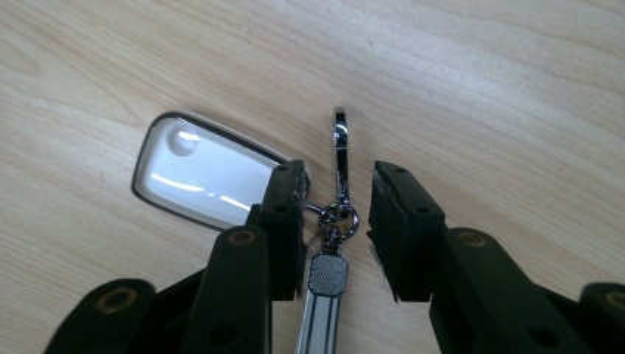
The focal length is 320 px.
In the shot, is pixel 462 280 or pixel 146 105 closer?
pixel 462 280

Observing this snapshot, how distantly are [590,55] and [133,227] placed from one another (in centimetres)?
21.2

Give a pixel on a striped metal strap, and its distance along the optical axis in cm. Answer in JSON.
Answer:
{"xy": [322, 303], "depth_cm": 11.9}

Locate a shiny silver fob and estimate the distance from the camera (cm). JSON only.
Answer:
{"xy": [201, 177], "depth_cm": 13.0}

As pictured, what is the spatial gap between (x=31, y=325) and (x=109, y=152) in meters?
0.09

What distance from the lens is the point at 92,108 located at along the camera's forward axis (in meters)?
0.14

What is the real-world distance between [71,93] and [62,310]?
0.10 m

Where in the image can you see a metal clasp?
[339,140]

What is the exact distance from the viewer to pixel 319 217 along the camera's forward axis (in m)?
0.14

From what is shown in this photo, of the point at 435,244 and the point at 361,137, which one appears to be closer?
the point at 435,244

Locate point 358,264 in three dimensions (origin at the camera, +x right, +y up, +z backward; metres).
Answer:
(0.022, -0.040, -0.147)

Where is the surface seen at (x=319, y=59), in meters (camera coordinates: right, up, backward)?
(0.003, 0.049, -0.135)

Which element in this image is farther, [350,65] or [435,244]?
[350,65]

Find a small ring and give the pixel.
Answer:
(335,217)

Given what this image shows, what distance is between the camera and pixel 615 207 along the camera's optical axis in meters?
0.14

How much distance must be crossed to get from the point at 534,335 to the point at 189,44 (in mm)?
144

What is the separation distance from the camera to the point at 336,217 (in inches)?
5.48

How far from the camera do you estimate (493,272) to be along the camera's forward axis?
6.1cm

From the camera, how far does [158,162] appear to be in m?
0.13

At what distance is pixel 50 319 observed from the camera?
0.487 ft

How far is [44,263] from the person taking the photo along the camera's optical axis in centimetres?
14.5
